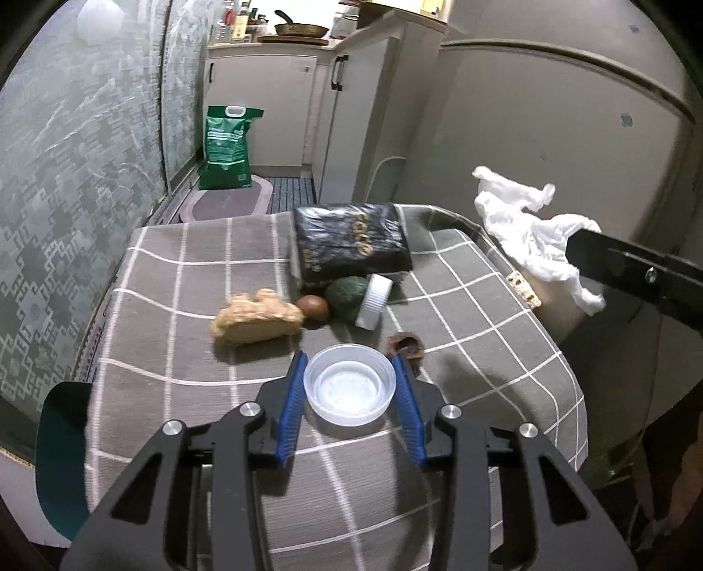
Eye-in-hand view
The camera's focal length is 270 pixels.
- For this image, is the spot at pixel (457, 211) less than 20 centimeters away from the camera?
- No.
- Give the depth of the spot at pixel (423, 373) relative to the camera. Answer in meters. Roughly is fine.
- 0.14 meters from the camera.
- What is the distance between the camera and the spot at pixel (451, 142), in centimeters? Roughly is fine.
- 31 centimeters or so.
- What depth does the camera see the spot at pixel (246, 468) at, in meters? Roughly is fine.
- About 0.05 meters from the camera.
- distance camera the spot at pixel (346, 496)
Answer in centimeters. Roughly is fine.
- 8 centimeters, roughly.
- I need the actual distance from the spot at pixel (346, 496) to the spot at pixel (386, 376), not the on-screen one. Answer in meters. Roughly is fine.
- My estimate is 0.06 meters.
